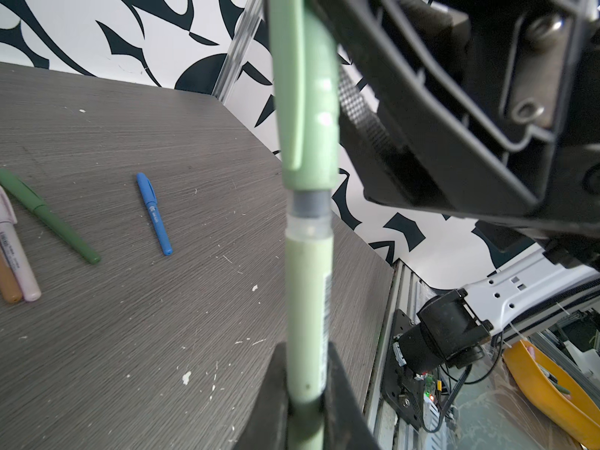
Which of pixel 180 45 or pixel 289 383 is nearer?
pixel 289 383

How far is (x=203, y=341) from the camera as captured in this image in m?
0.28

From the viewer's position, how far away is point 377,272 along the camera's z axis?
0.60m

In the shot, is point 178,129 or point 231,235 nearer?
point 231,235

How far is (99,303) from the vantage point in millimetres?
251

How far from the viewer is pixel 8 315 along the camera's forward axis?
0.693 ft

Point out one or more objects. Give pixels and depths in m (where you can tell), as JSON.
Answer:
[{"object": "blue pen", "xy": [154, 214], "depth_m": 0.342}, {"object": "pink pen", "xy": [9, 237], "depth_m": 0.234}, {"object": "grey collar", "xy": [309, 203]}, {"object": "pale green pen", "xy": [309, 304]}, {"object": "dark green pen", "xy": [46, 216], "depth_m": 0.264}, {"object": "counter", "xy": [129, 311], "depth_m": 0.261}]

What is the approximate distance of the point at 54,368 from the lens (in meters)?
0.21

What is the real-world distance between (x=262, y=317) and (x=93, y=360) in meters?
0.18

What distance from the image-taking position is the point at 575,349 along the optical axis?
37.81 inches

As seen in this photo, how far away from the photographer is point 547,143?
0.06 metres

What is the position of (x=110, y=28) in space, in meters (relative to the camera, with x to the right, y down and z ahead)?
(-0.374, -0.361, 0.482)

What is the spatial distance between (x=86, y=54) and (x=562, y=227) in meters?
0.71

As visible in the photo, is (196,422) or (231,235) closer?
(196,422)

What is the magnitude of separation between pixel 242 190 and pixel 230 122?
279mm

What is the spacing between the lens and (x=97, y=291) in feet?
0.84

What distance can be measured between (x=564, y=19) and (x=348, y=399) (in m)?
0.11

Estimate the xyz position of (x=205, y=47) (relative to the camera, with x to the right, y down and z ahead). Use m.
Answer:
(-0.256, -0.450, 0.663)
